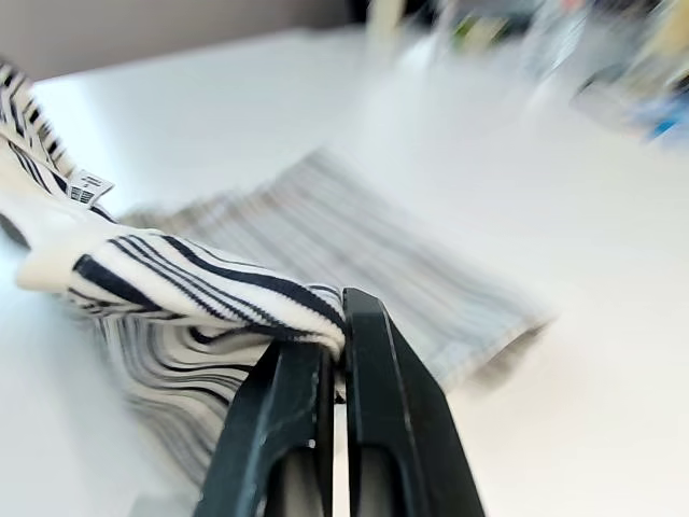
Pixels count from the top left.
> Looking at this photo, what's the depth of the spot at (668, 219)? Answer in centimeters. Just the number.
33.5
> Find the real distance, not the image one, between the spot at (301, 224) and the spot at (413, 263). Answer in centimeters. Just the number.
11.3
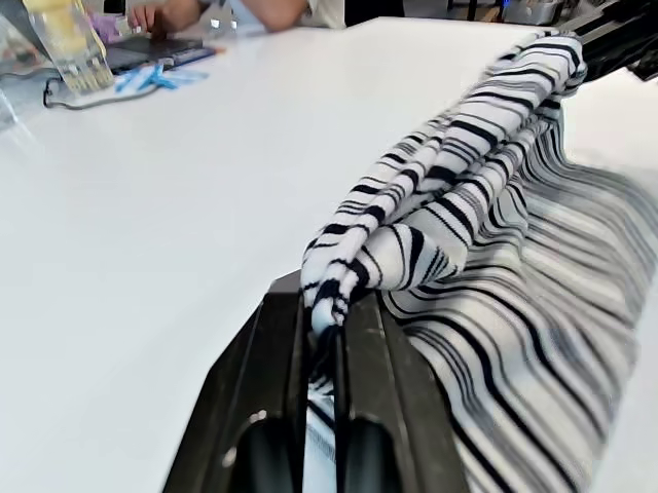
> Looking at this photo, what's the depth of the spot at (77, 119)? Answer in centimeters. Just the number.
47.7
> Find the real distance, not the image one, between the spot at (4, 428) and the spot at (50, 16). Answer in centimeters. Just the number.
68.1
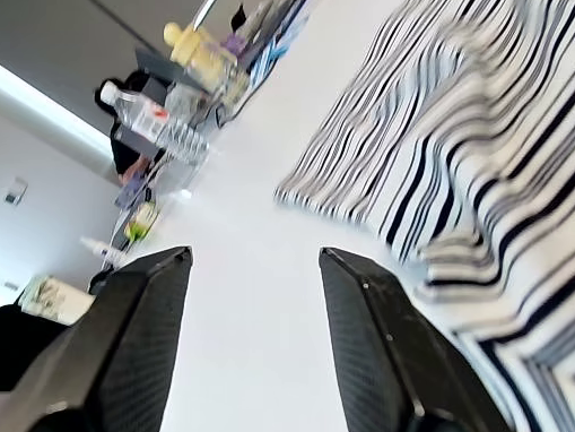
> Looking at this photo, what's the depth of the spot at (417, 0)? Answer in centimeters. Just the number.
35.7
> Find the real distance, not the image one, between the spot at (145, 329) and the spot at (125, 100). Answer in centimeters. Just the number.
75.3
